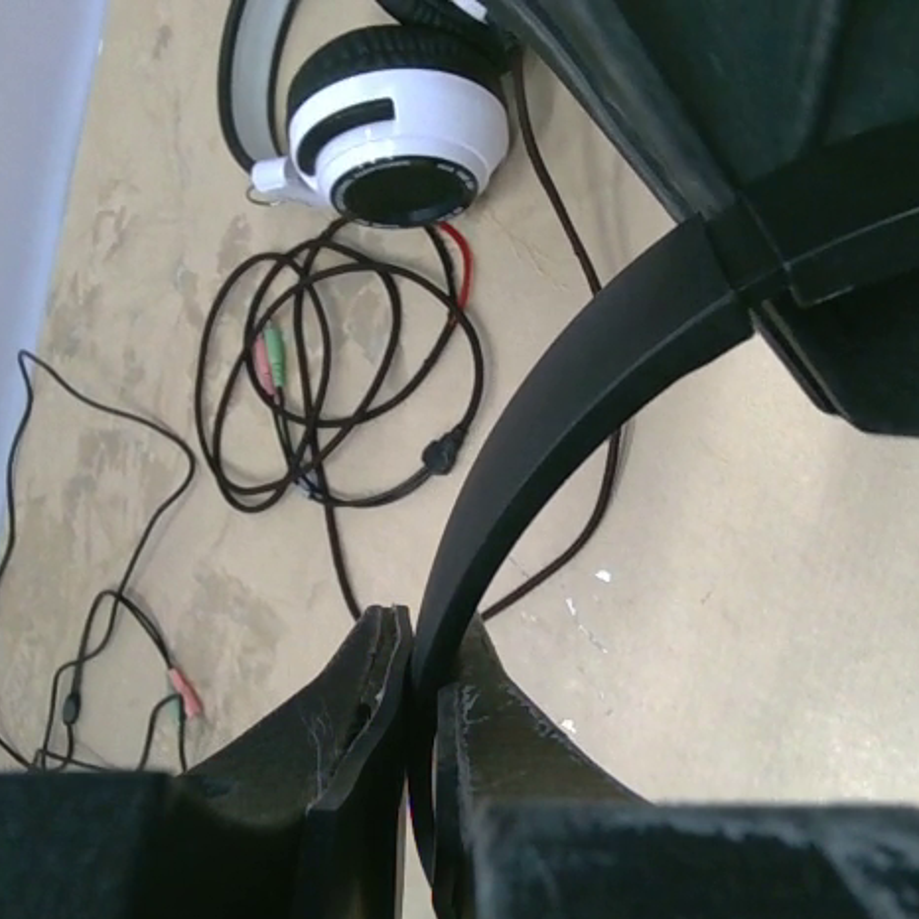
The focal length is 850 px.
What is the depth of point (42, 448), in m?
0.612
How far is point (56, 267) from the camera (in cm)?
60.9
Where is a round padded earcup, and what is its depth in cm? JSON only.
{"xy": [377, 48], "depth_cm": 33.7}
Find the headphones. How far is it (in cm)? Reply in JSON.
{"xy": [395, 127], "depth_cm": 34.2}
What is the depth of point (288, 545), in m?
0.482
